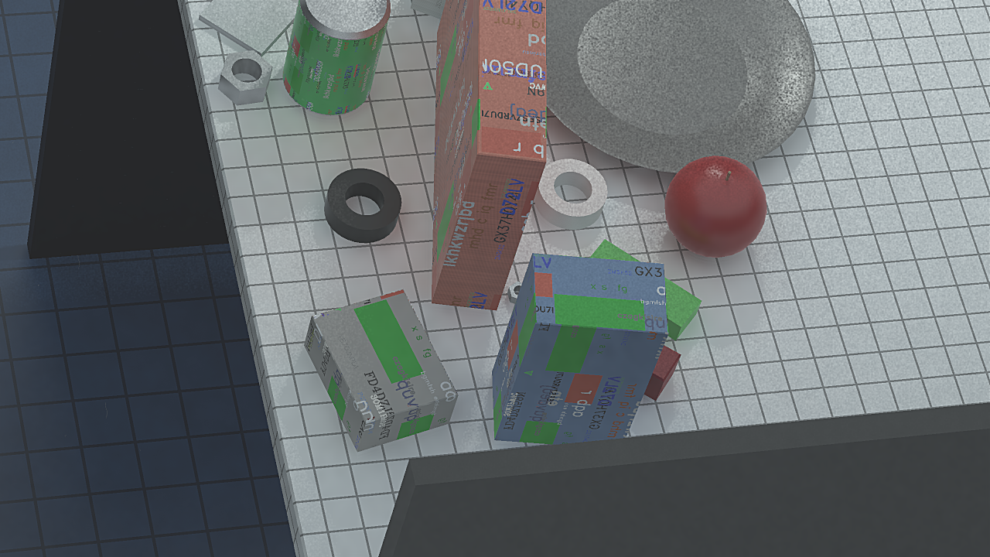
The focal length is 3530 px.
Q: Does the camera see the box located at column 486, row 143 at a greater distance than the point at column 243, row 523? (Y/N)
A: N
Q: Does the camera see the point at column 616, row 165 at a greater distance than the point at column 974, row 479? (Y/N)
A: Y
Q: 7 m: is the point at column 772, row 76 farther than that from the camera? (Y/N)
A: N
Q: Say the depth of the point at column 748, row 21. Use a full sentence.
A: Seen from the camera, the point at column 748, row 21 lies at a depth of 3.03 m.
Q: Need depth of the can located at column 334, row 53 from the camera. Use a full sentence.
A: The distance between the camera and the can located at column 334, row 53 comes out to 2.83 m.
